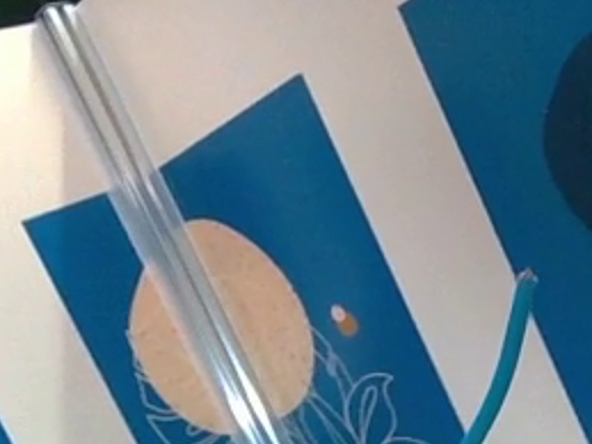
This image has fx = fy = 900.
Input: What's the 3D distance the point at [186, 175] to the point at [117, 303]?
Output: roughly 15.0 cm
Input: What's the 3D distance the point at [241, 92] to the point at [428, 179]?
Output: roughly 21.7 cm
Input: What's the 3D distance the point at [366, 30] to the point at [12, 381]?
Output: roughly 46.0 cm
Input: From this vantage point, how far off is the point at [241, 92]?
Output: roughly 86.3 cm
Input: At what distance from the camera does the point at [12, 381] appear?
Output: roughly 86.9 cm
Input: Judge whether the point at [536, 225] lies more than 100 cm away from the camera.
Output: no
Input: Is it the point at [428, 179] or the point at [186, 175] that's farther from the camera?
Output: the point at [186, 175]
